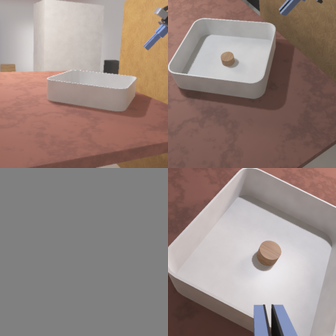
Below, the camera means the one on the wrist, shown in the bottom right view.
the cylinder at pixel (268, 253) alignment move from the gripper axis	24mm to the right, 20mm up.
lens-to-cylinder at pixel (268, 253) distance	346mm.
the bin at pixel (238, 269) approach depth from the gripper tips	237mm.
